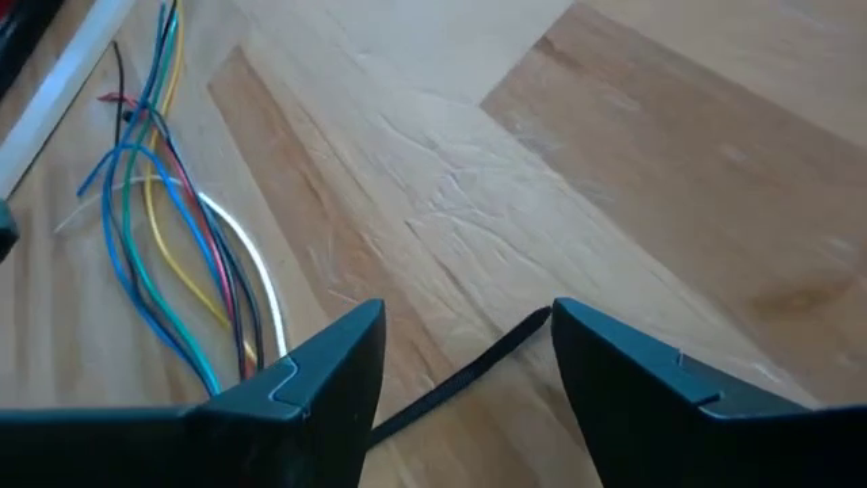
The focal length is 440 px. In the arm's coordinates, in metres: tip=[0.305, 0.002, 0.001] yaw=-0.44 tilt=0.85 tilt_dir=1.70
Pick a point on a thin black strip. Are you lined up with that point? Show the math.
Thin black strip: at (461, 380)
Spot straight below the gripper: (500, 327)
Offset right in the picture: about -0.012 m
Offset up in the picture: about -0.014 m
Picture right, in the arm's axes = (cos(yaw), sin(yaw)) = (cos(-0.44), sin(-0.44)) = (0.905, -0.426)
Picture up, in the arm's axes = (-sin(yaw), cos(yaw)) = (0.426, 0.905)
Move = offset right * picture right + offset up * picture up = -0.012 * (0.905, -0.426) + (-0.014) * (0.426, 0.905) = (-0.017, -0.008) m
Goal = tip + move = (0.305, 0.002) + (-0.017, -0.008) = (0.288, -0.006) m
Distance to move = sqrt((-0.017)^2 + (-0.008)^2) = 0.019 m
Lined up (within 0.02 m)? 0.019 < 0.02, so yes
